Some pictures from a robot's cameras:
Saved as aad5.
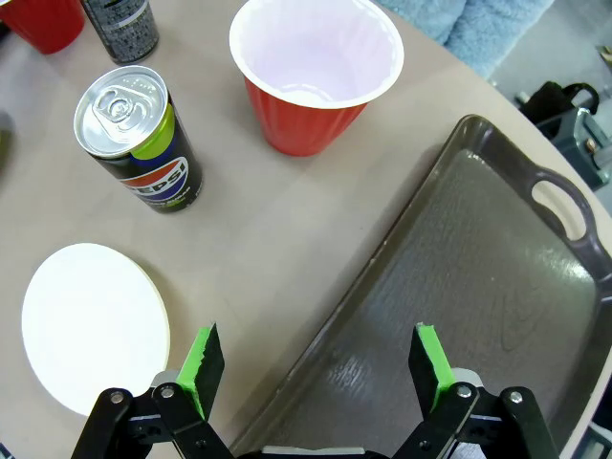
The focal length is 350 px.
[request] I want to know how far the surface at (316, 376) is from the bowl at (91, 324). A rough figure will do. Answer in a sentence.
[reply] The direct distance between the surface at (316, 376) and the bowl at (91, 324) works out to 159mm.
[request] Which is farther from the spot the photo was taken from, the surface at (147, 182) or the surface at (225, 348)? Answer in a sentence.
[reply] Comparing the surface at (147, 182) with the surface at (225, 348), the object at greater depth is the surface at (225, 348).
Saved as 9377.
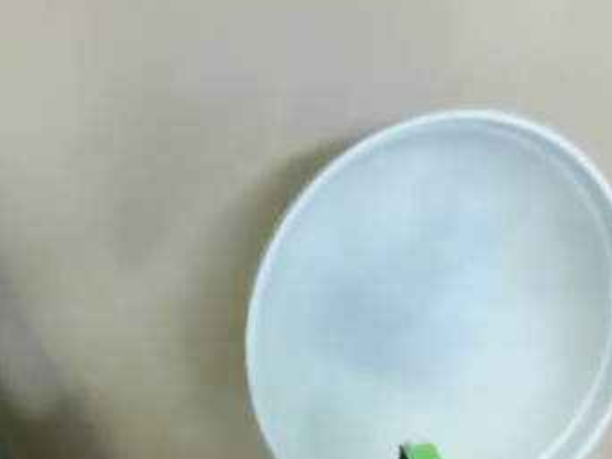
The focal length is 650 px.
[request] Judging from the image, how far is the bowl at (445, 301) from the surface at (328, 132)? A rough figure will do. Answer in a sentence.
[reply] The bowl at (445, 301) and the surface at (328, 132) sit about 66mm from each other.
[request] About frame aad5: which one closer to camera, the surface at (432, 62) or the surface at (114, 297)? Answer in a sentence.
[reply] From the camera's viewpoint, the closer of the surface at (432, 62) and the surface at (114, 297) is the surface at (114, 297).
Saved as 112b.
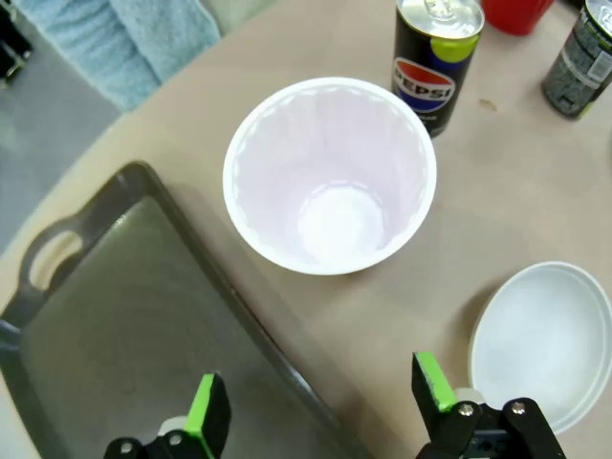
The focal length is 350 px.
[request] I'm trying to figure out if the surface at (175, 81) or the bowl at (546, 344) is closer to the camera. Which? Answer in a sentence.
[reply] Between the surface at (175, 81) and the bowl at (546, 344), the lens is nearest to the bowl at (546, 344).
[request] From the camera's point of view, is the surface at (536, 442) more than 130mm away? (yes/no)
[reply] No
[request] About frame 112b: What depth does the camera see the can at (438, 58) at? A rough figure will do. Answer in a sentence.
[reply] The camera sees the can at (438, 58) at a depth of 172mm.
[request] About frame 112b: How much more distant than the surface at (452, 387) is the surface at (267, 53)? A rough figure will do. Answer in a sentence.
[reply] From the viewpoint, the surface at (267, 53) is farther than the surface at (452, 387) by approximately 89mm.
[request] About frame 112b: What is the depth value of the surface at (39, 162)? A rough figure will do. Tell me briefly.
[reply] The camera is separated from the surface at (39, 162) by 1282mm.
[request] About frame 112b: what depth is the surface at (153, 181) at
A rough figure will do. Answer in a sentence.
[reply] Along the camera's viewing axis, the surface at (153, 181) is 239mm out.
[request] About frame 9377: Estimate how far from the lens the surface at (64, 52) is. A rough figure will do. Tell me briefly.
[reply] The depth at the surface at (64, 52) is 185mm.
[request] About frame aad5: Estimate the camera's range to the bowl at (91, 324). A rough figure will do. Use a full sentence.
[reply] The distance between the camera and the bowl at (91, 324) comes out to 182mm.
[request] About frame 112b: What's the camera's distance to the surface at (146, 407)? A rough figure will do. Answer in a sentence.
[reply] Relative to the camera, the surface at (146, 407) sits at a depth of 225mm.
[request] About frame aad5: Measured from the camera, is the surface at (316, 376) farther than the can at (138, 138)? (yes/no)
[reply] Yes
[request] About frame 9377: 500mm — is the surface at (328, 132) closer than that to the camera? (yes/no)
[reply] Yes
